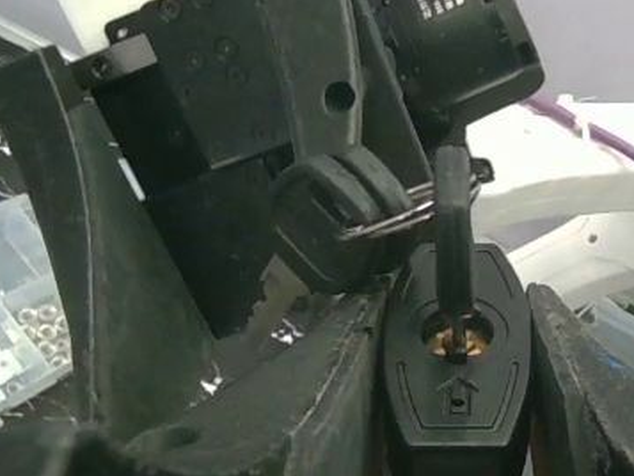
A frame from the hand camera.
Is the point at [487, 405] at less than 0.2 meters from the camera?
Yes.
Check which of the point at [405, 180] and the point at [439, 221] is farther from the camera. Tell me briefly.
The point at [405, 180] sits farther back.
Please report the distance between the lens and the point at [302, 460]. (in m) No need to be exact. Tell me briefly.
Roughly 0.07 meters from the viewpoint.
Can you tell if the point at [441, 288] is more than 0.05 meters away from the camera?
Yes.
